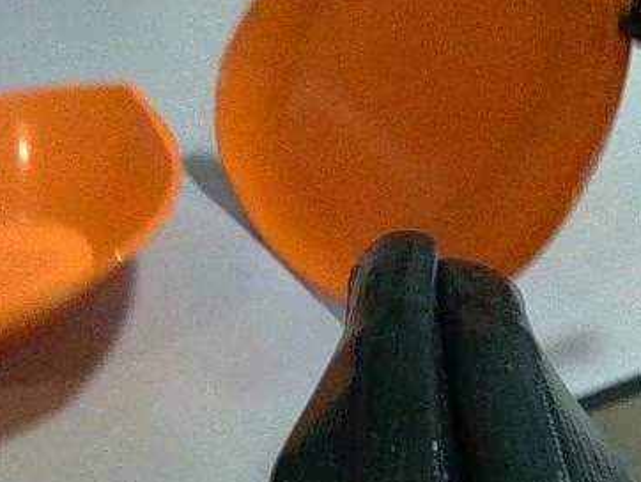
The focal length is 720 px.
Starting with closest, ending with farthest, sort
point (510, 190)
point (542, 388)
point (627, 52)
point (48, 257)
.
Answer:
point (542, 388) → point (627, 52) → point (510, 190) → point (48, 257)

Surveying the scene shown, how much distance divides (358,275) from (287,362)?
0.204m

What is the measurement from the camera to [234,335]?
0.994ft

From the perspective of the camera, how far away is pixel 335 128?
1.157ft

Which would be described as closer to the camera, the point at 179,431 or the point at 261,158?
the point at 179,431

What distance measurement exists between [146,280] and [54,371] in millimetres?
59

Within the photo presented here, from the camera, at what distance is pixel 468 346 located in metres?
0.071

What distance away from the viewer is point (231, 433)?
26.4 cm

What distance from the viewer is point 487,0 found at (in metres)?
0.283

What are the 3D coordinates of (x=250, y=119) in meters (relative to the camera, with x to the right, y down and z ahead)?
(-0.036, -0.064, 0.379)

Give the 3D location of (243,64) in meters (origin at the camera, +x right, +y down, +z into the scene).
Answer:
(-0.040, -0.094, 0.383)

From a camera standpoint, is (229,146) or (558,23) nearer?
(558,23)

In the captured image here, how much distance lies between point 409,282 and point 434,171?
0.766 feet

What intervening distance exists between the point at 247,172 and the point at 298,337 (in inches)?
4.22

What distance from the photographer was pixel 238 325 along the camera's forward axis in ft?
1.008

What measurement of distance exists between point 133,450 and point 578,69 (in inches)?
8.19

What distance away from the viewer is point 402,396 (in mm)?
63

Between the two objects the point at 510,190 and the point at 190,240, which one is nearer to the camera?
the point at 510,190

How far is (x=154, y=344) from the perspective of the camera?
0.301 metres

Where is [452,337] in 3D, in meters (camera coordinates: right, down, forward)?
(0.014, 0.010, 0.073)

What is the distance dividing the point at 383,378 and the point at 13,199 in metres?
0.349

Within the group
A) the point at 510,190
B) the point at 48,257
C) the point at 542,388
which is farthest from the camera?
the point at 48,257

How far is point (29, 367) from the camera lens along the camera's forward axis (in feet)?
0.970
